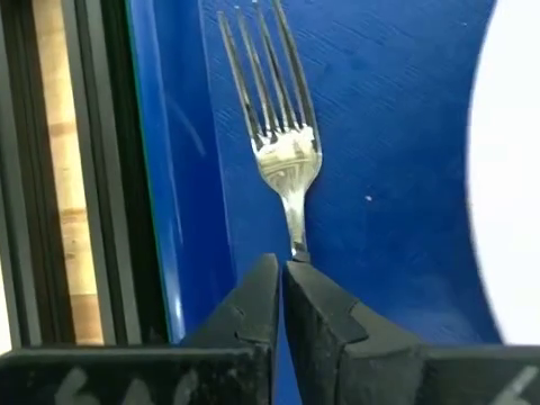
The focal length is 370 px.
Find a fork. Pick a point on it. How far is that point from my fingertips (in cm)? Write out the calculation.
Where the fingertips would meet: at (279, 269), depth ≈ 11.0 cm
Fork: at (284, 141), depth ≈ 14.3 cm
Forward = object depth - fingertip depth = 14.3 - 11.0 = 3.3 cm
Right of the fingertips ≈ 0.5 cm
Down from the fingertips ≈ -4.4 cm
Straight-line distance = √(forward² + right² + down²) = √(3.3² + 0.5² + (-4.4)²) = 5.5 cm
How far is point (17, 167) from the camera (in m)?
0.173
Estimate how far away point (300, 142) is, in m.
0.142
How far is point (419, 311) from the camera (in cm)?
13.5
